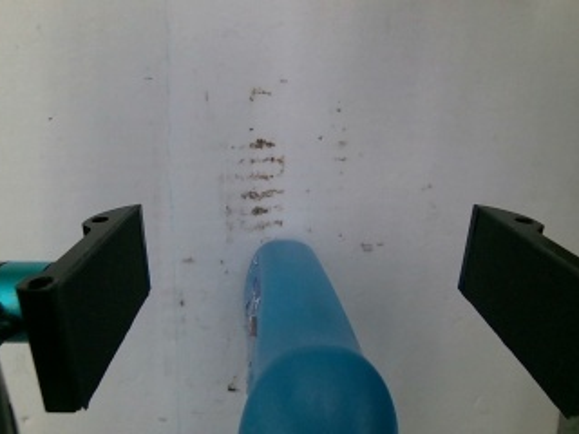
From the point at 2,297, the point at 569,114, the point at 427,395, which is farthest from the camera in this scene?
the point at 427,395

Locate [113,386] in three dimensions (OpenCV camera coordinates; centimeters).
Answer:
(-13.0, 12.5, 28.2)

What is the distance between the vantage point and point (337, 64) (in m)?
0.257

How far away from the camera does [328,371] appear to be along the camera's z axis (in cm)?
12.0

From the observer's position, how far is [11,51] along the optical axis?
23.8 cm

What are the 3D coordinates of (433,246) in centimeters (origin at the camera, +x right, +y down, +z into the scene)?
(10.2, 2.1, 28.6)

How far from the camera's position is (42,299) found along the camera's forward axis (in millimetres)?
65

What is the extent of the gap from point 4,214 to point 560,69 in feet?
1.268

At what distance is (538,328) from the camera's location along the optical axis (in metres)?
0.083

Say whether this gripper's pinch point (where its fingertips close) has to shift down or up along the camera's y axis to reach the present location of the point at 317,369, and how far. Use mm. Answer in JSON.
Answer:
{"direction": "down", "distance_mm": 39}

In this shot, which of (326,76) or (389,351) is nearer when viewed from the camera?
(326,76)

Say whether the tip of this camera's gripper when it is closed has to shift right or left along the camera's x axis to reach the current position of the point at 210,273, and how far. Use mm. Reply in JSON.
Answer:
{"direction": "left", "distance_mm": 60}

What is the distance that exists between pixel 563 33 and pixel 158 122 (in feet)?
0.897

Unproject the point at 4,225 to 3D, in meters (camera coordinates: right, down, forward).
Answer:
(-0.194, 0.006, 0.256)

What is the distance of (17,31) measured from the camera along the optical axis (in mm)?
236

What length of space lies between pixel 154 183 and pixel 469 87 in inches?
8.67

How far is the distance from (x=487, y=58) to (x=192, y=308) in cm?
26.3

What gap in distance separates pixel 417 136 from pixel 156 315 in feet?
0.723

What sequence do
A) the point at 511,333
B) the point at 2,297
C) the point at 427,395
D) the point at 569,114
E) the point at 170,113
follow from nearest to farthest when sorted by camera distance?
the point at 2,297 → the point at 511,333 → the point at 170,113 → the point at 569,114 → the point at 427,395

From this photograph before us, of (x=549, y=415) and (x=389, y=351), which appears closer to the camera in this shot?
(x=389, y=351)

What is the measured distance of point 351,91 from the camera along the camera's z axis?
26.1 cm

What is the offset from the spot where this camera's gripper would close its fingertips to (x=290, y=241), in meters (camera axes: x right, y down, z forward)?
(-0.004, 0.009, 0.157)

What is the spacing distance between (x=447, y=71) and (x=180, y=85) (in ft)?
0.578

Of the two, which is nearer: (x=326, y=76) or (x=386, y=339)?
(x=326, y=76)

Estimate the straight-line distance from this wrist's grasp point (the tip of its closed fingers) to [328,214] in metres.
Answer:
0.163

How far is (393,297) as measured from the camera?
0.950 ft

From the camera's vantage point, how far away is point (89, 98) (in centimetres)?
24.7
